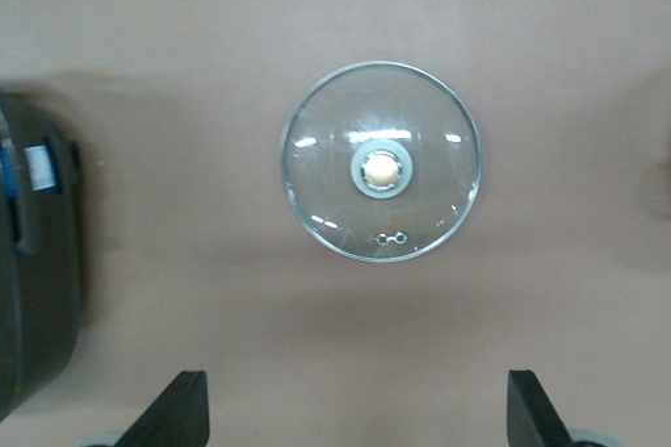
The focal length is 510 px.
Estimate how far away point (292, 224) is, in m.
0.62
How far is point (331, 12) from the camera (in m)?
0.59
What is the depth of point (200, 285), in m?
0.63
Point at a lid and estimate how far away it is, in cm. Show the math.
Location: (380, 143)
Edges: (381, 62), (381, 260)
Size in pixels = 260 - 62 = 198 px
True size: about 23.9 cm
Depth = focal length * true size / size in pixels = 510 * 23.9 / 198 = 61.6 cm
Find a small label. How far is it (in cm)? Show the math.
Location: (41, 171)
Edges: (36, 146), (44, 188)
Size in pixels = sqrt((44 - 36)^2 + (188 - 146)^2) = 43 px
True size: about 4.3 cm
Depth = focal length * true size / size in pixels = 510 * 4.3 / 43 = 51.0 cm
